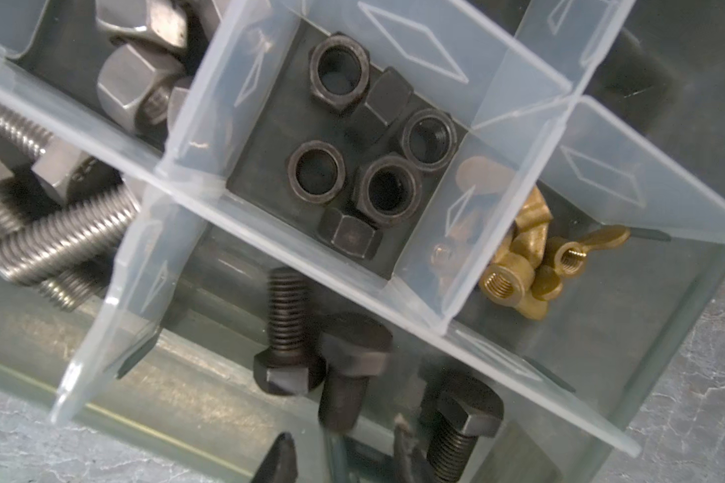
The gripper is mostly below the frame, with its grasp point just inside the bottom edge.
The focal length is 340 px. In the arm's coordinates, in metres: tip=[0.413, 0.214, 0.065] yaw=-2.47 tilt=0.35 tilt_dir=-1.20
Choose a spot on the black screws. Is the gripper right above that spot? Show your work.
Black screws: at (293, 346)
Spot straight below the gripper: (342, 409)
Offset right in the image ≈ -0.017 m
Offset up in the image ≈ 0.020 m
Image right, in the arm's axes = (cos(yaw), sin(yaw)) = (cos(-2.47), sin(-2.47)) = (-0.783, -0.622)
Image up, in the arm's axes = (-sin(yaw), cos(yaw)) = (0.622, -0.783)
Move = offset right × image right + offset up × image up = -0.017 × (-0.783, -0.622) + 0.020 × (0.622, -0.783) = (0.026, -0.005) m
New position = tip + move = (0.413, 0.214) + (0.026, -0.005) = (0.439, 0.209) m
Length of the move = √(0.026² + (-0.005)²) = 0.026 m
Lined up (within 0.02 m)? 0.026 ≥ 0.02, so no
